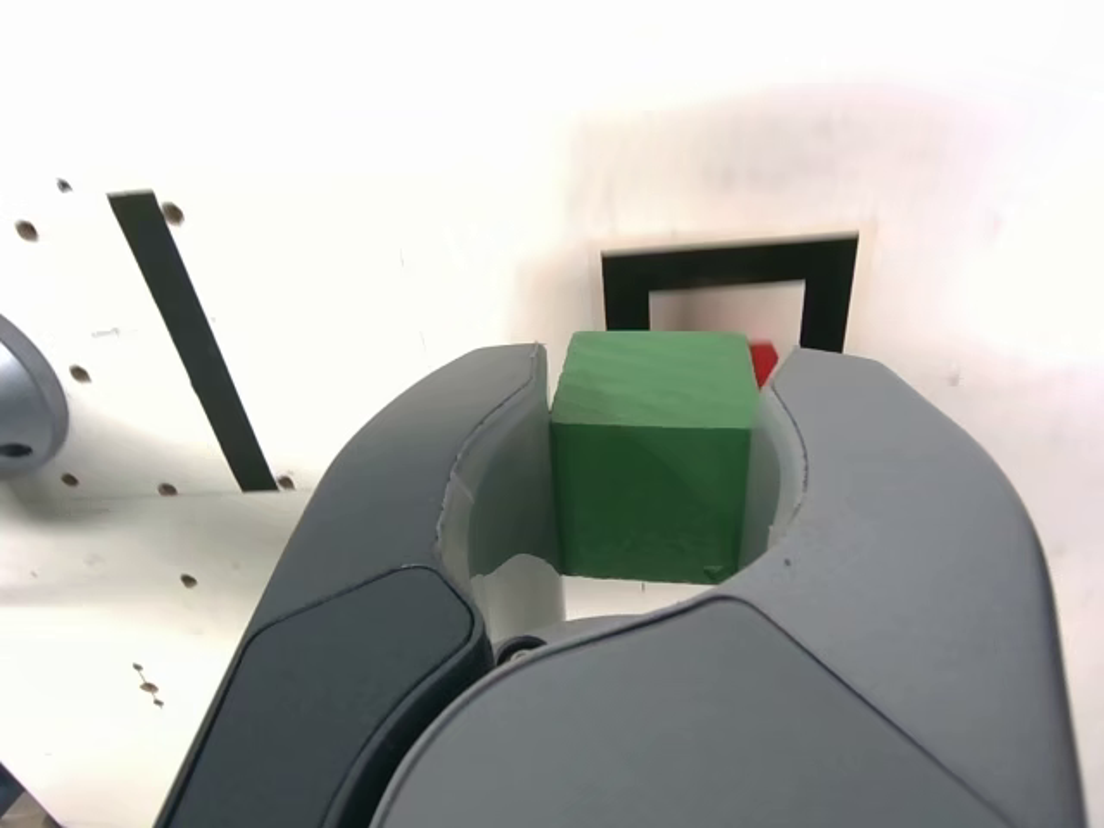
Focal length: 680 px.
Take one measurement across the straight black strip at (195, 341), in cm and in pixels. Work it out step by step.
Real size ~ 14.7 cm
Endpoints: (129, 194), (263, 489)
Size in the image = sqrt((263 - 129)**2 + (489 - 194)**2) = 324 px
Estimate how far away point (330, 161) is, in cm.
25.1
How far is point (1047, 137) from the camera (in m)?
0.232
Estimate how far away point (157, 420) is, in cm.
32.0
